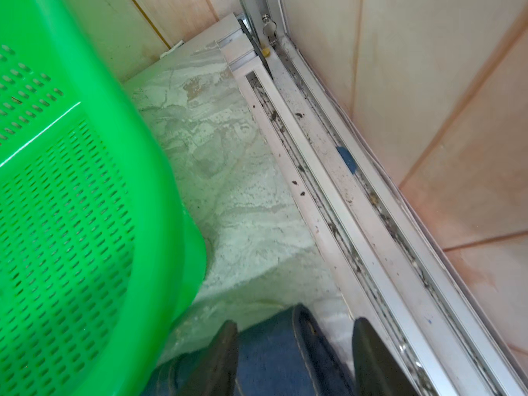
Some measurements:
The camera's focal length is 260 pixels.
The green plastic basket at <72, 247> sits eight inches from the gripper's fingertips.
